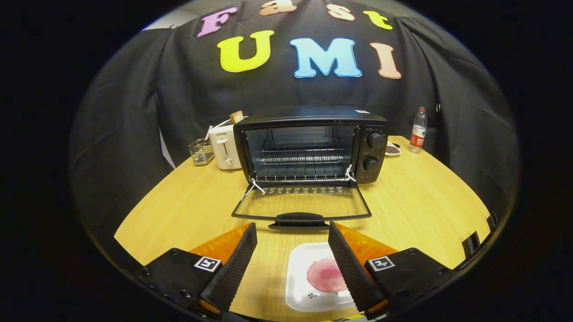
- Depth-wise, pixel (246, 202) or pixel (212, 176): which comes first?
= pixel (246, 202)
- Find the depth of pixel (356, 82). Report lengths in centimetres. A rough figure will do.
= 61
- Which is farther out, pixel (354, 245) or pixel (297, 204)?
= pixel (297, 204)
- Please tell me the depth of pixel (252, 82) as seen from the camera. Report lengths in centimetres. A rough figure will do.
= 64
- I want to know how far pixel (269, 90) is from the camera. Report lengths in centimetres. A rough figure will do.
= 66
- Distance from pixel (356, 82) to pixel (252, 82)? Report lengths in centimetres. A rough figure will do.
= 52
